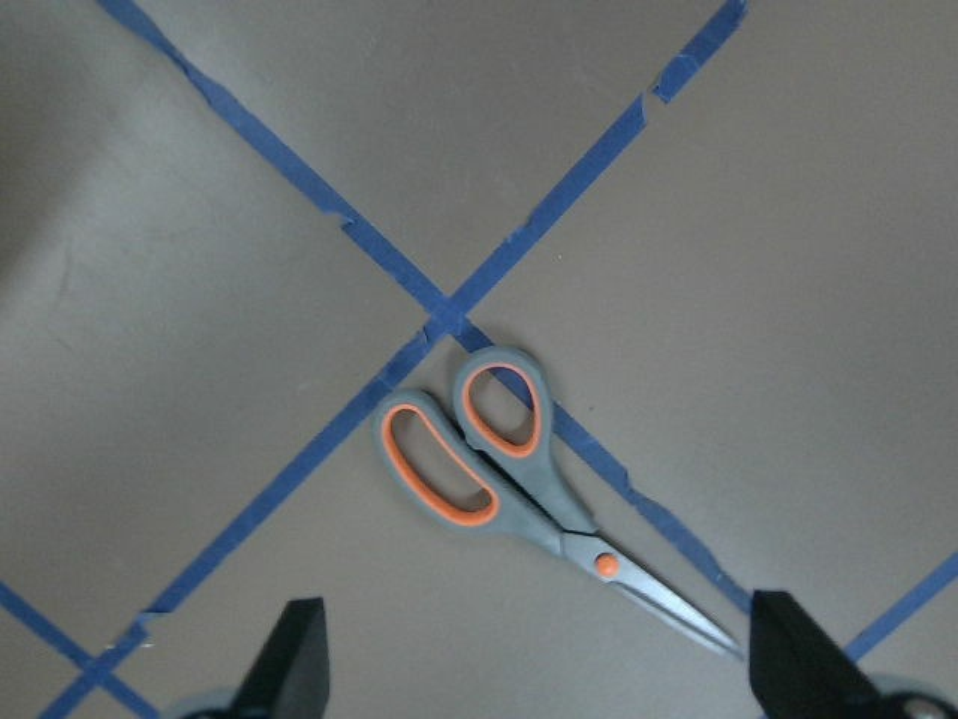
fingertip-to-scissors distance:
142 mm
